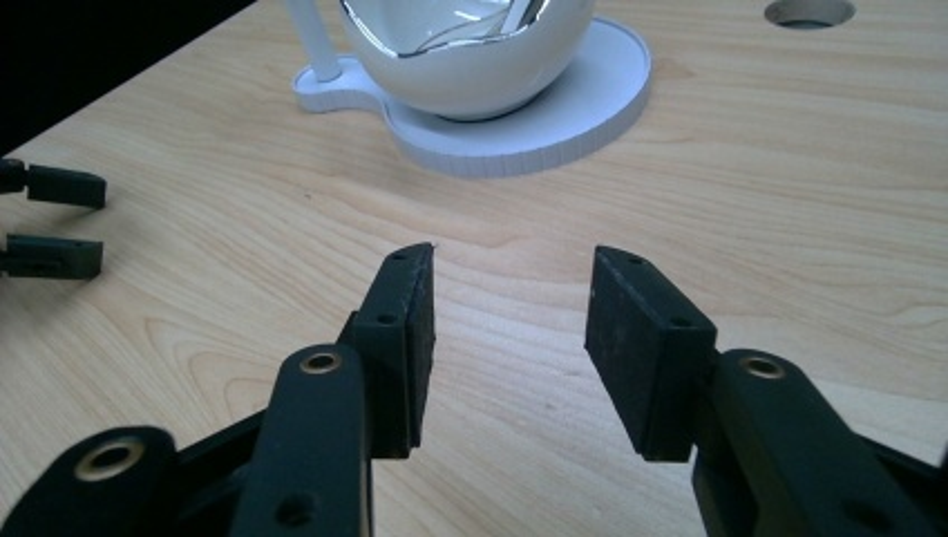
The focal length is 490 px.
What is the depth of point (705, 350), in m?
0.073
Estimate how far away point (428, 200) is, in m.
0.267
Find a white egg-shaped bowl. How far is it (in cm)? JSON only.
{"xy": [466, 79], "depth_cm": 23.4}
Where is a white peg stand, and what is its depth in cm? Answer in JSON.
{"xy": [584, 110], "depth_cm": 26.6}
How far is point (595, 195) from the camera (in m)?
0.243
